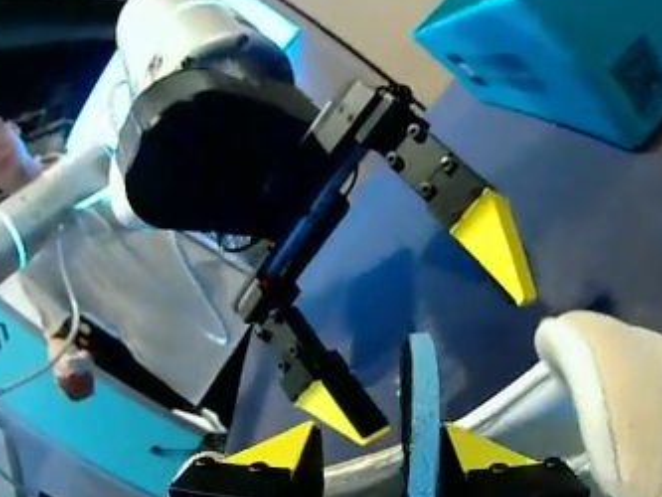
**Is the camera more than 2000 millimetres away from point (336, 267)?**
no

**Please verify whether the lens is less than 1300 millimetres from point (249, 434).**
yes

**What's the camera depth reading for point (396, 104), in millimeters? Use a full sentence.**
From where the picture was taken, point (396, 104) is about 156 millimetres away.

